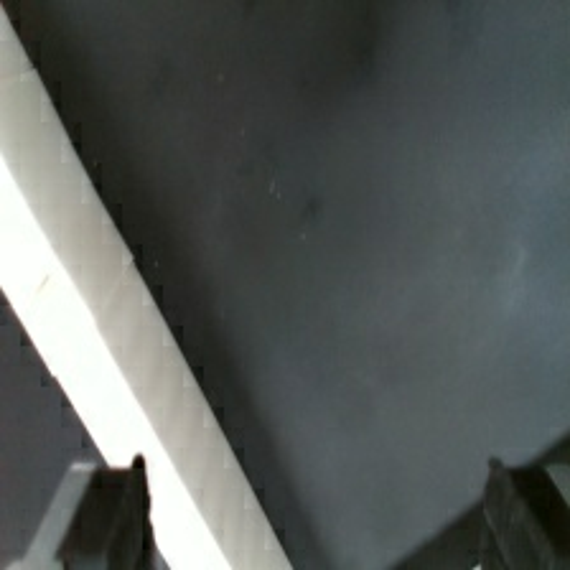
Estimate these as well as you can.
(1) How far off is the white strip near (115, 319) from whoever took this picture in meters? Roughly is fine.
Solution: It's about 0.14m away.
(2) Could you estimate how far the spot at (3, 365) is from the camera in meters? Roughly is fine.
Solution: I'd estimate 0.18m.
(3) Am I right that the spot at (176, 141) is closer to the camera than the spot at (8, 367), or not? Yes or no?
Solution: yes
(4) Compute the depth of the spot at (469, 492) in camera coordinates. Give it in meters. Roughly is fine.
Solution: The spot at (469, 492) sits about 0.17m away.
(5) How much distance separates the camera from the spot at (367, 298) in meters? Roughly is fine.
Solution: Around 0.16m.
